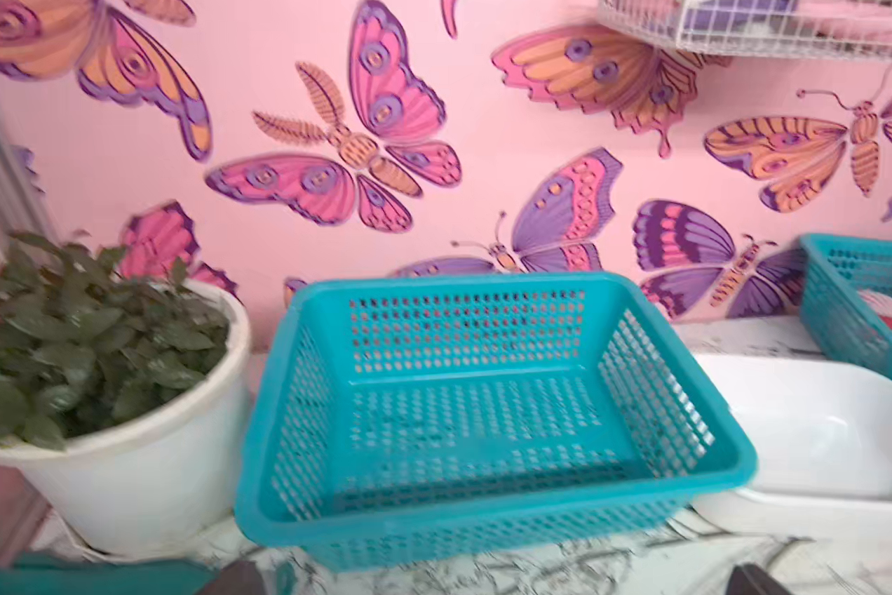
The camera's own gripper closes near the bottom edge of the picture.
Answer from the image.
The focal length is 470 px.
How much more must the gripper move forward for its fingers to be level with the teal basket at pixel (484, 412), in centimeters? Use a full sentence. Along the tool axis, the teal basket at pixel (484, 412) sits beyond the tool tip by 33.0 cm.
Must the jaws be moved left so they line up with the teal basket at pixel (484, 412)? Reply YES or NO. YES
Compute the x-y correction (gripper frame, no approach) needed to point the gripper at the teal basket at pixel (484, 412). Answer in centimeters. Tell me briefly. It's 1.3 cm left and 20.7 cm down.
